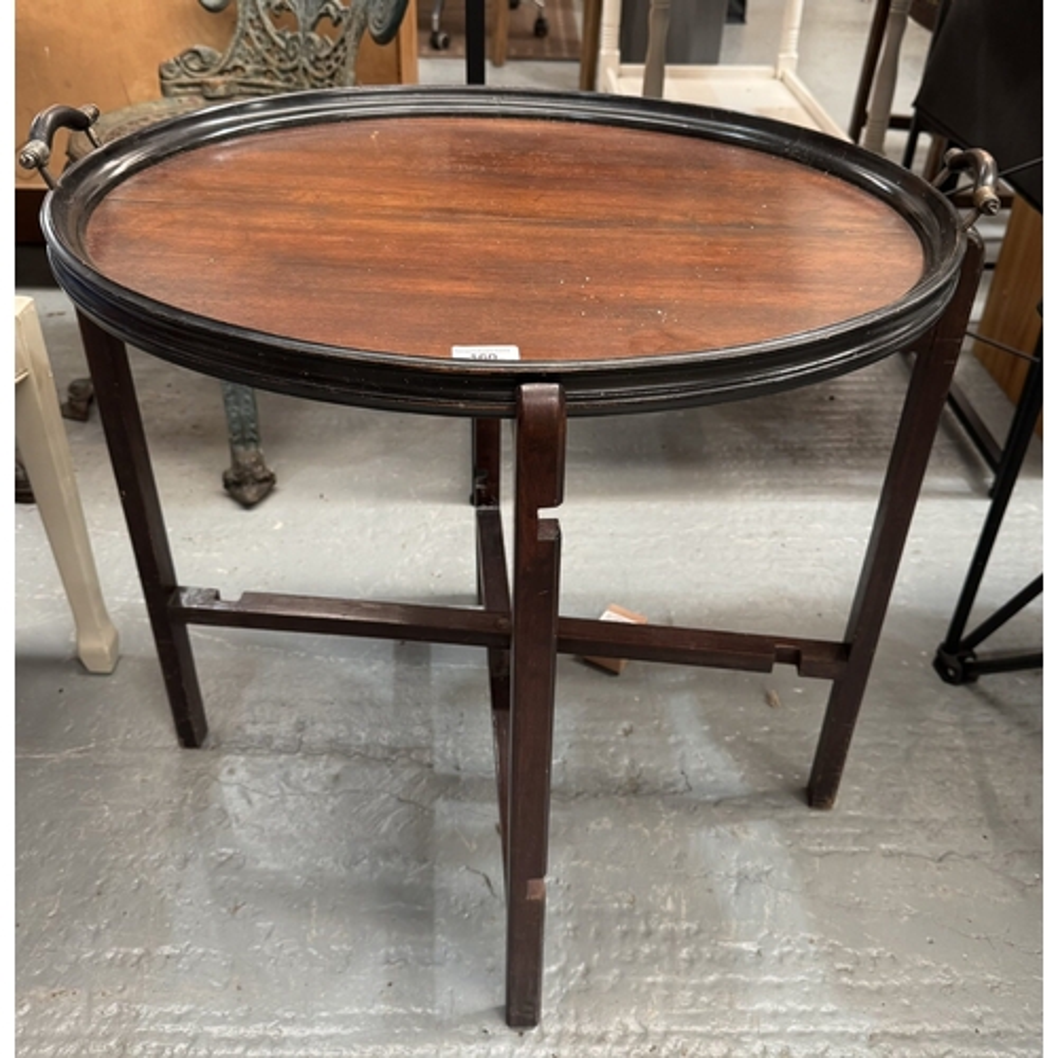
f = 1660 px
Roughly how long would you say the ebonized gallery rim is in cm?
approx. 64 cm
